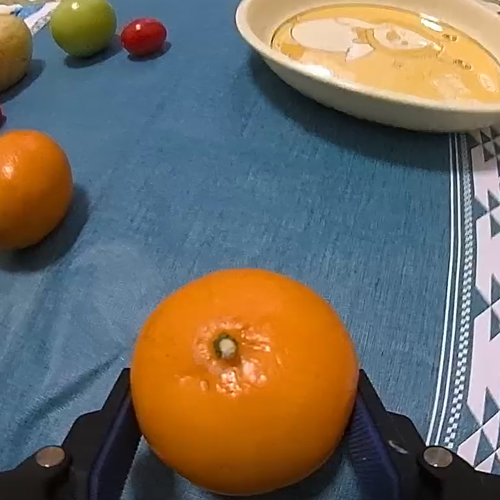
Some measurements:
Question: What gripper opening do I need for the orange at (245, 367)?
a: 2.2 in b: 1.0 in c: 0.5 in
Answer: a

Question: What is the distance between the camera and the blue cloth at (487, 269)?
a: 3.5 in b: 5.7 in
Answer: b

